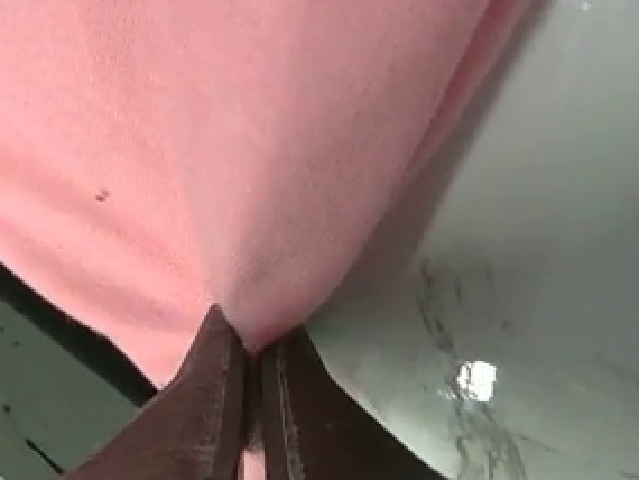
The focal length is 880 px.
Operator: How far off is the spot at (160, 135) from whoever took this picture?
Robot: Around 12.5 cm.
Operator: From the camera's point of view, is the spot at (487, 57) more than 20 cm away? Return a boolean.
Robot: False
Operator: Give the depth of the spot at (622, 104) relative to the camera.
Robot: 9.0 cm, roughly.
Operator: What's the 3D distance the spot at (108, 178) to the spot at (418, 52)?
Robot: My estimate is 6.4 cm.
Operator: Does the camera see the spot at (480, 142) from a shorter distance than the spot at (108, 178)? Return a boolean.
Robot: True
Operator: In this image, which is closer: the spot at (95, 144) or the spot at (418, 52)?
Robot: The nearer one is the spot at (418, 52).
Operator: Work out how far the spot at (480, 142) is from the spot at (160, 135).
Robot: Estimated: 4.7 cm.
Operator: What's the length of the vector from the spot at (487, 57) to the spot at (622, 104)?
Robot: Looks like 1.5 cm.
